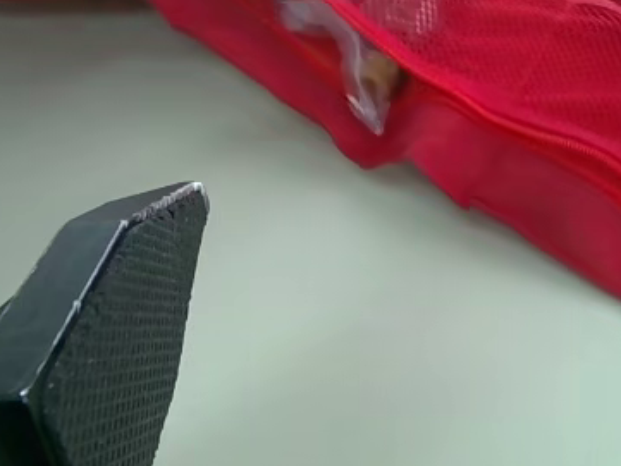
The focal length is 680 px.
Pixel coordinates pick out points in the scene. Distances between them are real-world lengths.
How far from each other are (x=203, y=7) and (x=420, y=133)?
0.135m

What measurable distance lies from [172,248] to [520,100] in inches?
9.24

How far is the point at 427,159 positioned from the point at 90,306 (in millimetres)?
220

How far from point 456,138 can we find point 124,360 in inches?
8.87

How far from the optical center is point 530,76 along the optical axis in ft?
0.977

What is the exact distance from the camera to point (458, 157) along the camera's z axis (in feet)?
0.898

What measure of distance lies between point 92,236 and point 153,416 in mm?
23

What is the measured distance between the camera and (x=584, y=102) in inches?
11.43

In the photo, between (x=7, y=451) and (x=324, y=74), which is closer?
(x=7, y=451)

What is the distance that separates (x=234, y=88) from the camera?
0.320 meters

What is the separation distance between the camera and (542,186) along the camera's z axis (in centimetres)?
26.3

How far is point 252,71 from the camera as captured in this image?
1.040ft

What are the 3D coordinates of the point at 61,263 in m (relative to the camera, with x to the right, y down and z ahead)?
(-0.026, 0.003, 0.073)

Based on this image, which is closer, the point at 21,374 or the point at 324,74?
the point at 21,374

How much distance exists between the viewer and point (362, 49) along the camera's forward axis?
0.978ft

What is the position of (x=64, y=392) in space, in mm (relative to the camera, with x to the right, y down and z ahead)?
(-22, 14, 64)

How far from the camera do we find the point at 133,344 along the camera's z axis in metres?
0.077

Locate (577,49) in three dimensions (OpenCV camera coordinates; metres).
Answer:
(0.128, -0.089, 0.308)

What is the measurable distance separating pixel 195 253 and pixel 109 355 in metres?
0.032

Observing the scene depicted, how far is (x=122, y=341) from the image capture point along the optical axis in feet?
0.243
